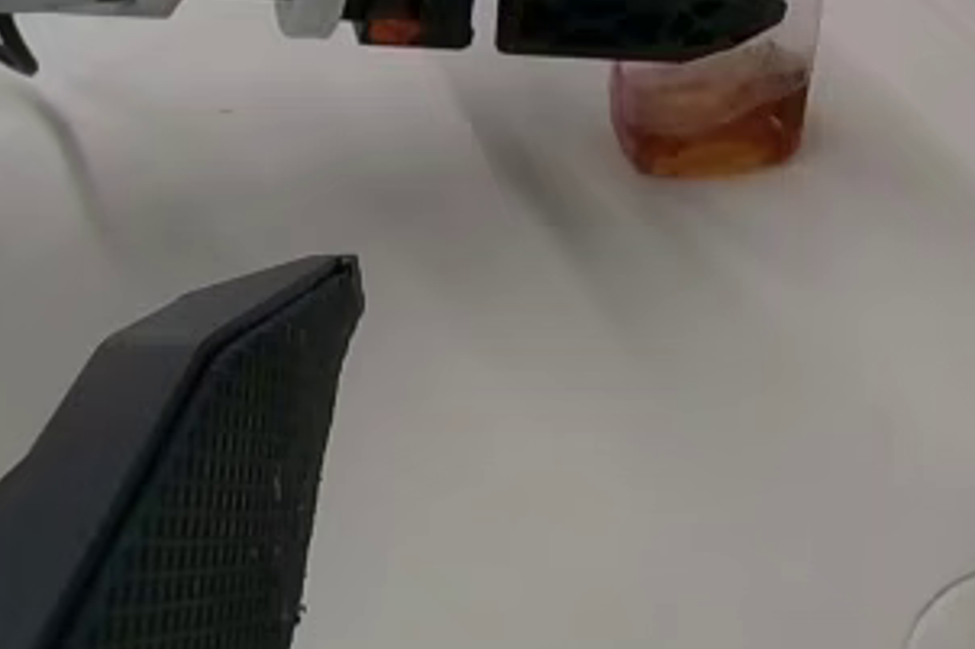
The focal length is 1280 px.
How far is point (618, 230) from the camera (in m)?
0.342
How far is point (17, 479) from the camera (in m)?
0.067
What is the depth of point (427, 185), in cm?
35.1
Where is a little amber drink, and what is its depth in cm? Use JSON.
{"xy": [705, 114], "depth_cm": 35.3}
